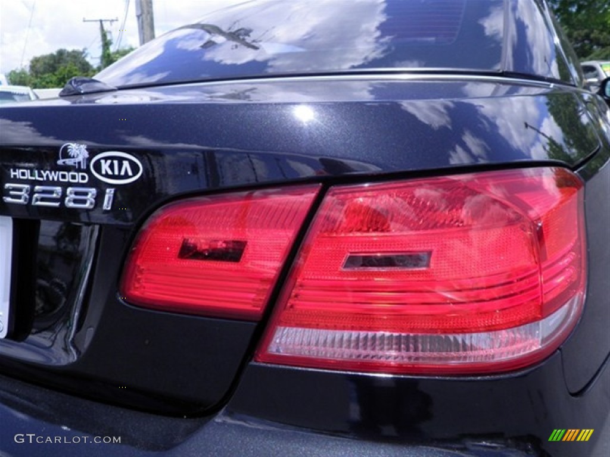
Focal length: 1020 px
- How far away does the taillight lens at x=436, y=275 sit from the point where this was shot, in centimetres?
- 106.4 cm
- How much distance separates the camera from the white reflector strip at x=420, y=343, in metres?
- 1.077 m
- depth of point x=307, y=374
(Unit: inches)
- 43.0 in
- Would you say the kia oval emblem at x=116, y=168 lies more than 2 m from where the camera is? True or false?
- False
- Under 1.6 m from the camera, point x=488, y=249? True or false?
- True
